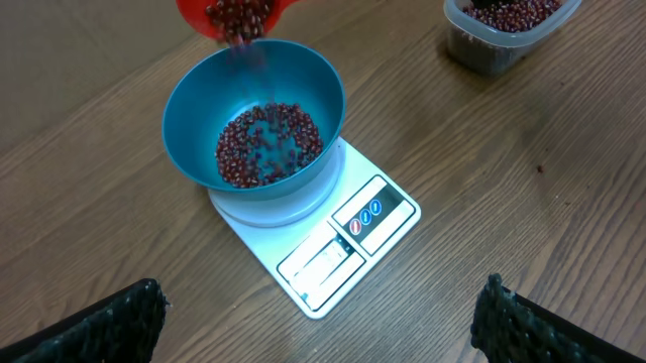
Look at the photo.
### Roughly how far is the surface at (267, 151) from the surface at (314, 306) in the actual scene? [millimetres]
That's roughly 157 mm.

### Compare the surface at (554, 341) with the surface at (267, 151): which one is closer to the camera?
The surface at (554, 341), by the look of it.

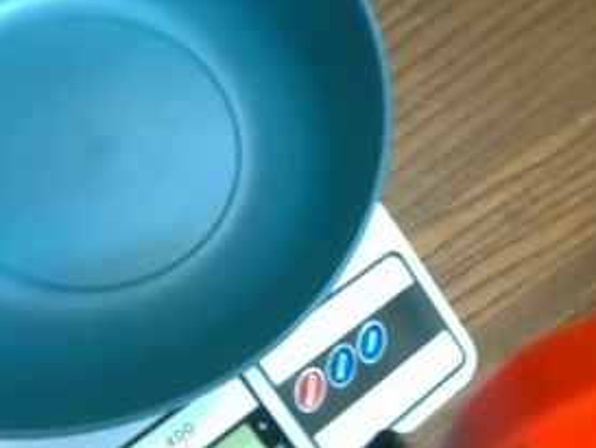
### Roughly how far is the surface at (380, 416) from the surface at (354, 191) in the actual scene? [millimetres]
That's roughly 106 mm.

